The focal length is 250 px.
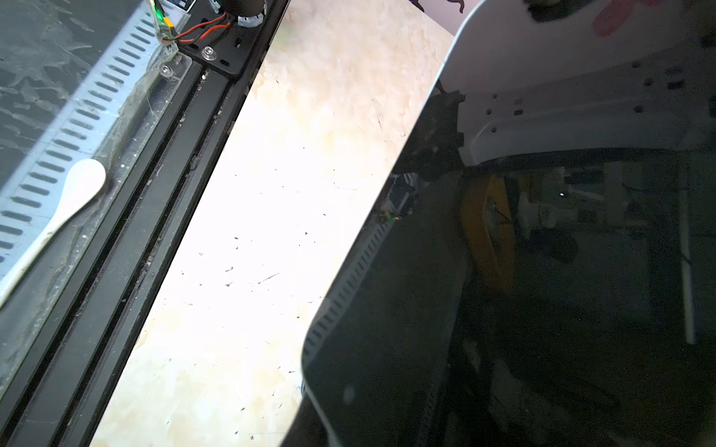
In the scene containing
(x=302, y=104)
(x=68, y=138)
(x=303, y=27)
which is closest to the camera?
(x=68, y=138)

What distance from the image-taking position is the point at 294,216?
0.304 meters

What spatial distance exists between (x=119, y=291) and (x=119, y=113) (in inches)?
6.44

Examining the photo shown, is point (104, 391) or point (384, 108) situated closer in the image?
point (104, 391)

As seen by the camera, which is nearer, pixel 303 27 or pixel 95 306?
pixel 95 306

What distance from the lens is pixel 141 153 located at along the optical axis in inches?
9.95

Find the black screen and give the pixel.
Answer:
(503, 270)

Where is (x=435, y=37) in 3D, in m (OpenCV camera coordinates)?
(0.174, -0.334, 0.505)

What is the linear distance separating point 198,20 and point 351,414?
0.399m

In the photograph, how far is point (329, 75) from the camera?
0.374m

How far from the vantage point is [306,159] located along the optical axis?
0.328 metres

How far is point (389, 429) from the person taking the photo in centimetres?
13.1

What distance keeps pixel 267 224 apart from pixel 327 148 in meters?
0.128

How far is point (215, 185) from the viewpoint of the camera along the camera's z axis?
277 millimetres

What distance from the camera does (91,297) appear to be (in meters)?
0.215

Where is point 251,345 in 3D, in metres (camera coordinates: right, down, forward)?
(-0.099, 0.124, 0.256)

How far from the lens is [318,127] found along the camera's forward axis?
347mm

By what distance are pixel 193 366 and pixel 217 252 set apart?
0.328 feet
